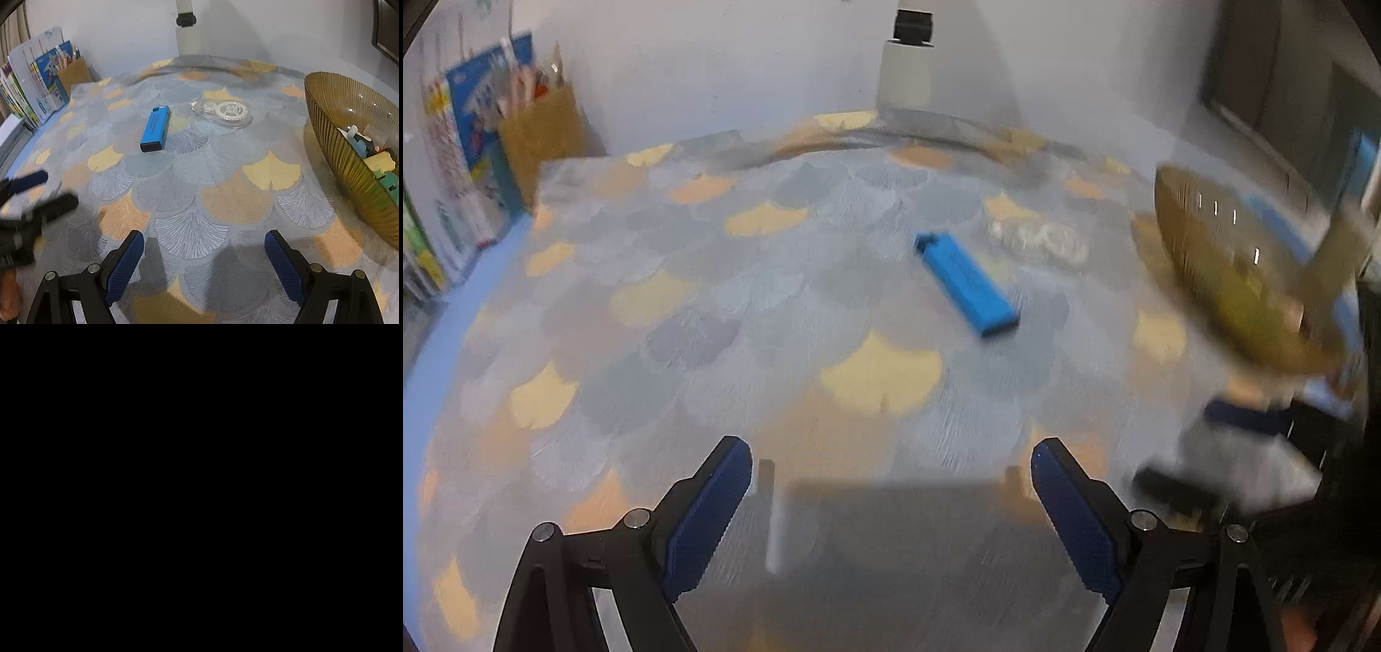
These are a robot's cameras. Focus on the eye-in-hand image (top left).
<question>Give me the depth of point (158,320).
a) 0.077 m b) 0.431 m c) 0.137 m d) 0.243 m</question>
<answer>a) 0.077 m</answer>
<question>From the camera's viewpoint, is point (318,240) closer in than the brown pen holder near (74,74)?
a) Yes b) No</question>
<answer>a) Yes</answer>
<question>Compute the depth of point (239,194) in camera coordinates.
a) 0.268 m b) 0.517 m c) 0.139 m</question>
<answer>c) 0.139 m</answer>
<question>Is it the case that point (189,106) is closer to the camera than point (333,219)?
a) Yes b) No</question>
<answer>b) No</answer>
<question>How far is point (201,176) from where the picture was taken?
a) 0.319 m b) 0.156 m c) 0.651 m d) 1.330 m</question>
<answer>b) 0.156 m</answer>
